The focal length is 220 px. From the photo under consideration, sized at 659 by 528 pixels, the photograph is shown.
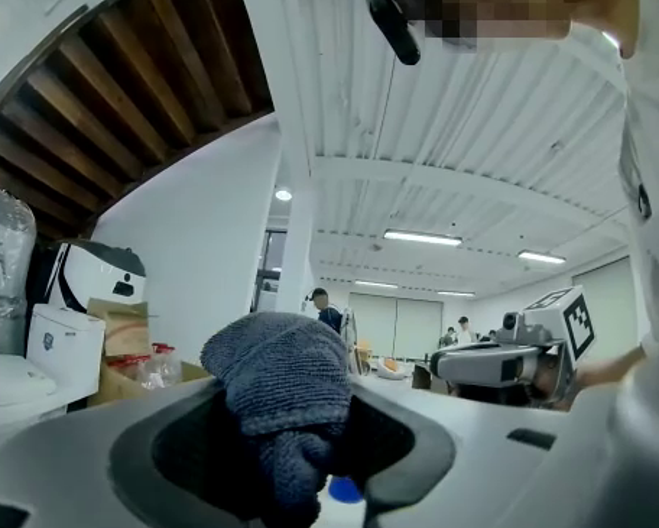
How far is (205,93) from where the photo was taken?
1158 millimetres

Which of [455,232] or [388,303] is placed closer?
[455,232]

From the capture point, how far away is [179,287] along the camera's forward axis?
122.3cm

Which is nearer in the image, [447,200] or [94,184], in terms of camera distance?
[94,184]

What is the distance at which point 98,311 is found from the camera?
644 millimetres

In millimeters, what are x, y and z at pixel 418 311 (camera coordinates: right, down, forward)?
(2407, 1252, 5786)

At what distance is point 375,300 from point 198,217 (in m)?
5.190

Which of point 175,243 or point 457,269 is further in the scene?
point 457,269

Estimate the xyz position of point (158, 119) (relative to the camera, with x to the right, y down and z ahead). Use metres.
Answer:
(-1.192, -1.102, 1.121)

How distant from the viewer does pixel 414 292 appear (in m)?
5.513

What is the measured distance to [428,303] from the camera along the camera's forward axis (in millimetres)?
5879

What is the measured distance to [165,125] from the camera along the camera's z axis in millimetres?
1188

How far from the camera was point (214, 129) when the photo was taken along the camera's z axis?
1.447m

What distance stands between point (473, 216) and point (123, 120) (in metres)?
4.033

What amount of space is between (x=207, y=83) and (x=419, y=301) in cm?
621.4

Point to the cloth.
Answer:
(279, 386)

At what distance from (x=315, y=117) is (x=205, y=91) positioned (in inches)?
37.73

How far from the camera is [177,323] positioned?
115.3 cm
